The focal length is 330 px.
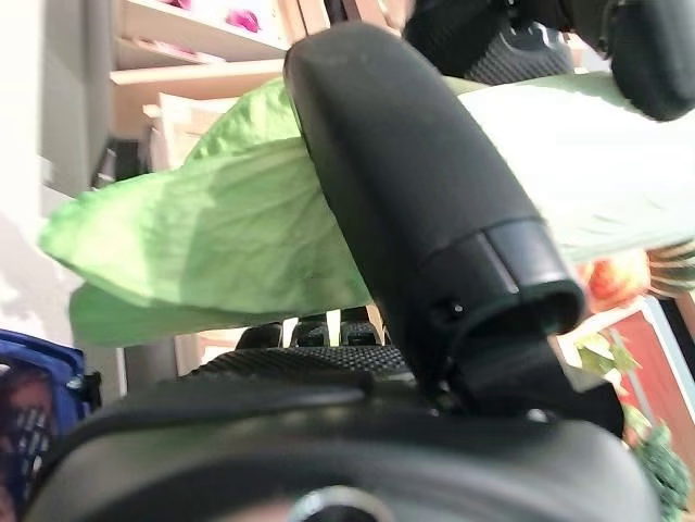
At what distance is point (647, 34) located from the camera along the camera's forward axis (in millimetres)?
109

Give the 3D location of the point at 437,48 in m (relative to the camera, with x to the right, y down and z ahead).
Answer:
(0.055, -0.124, 0.196)

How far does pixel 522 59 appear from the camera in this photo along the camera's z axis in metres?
0.191

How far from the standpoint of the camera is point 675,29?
0.106m

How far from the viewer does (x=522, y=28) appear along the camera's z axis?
0.608ft

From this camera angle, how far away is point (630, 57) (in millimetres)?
114

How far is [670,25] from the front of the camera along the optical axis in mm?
107

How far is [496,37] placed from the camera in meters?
0.187

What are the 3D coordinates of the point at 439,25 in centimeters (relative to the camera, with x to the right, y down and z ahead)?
(5.5, -13.3, 19.0)

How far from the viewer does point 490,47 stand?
19.0 cm

